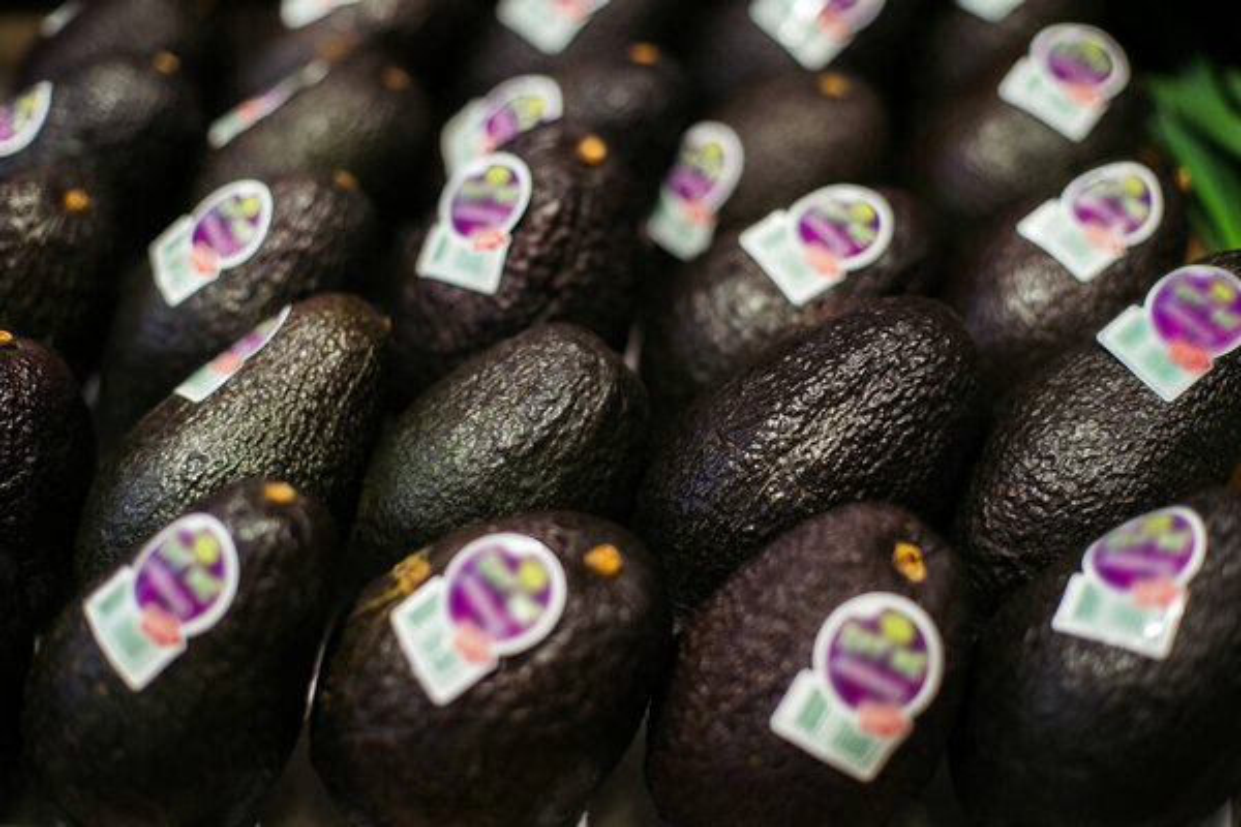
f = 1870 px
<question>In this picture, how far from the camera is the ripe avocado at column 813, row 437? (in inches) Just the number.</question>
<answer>17.9</answer>
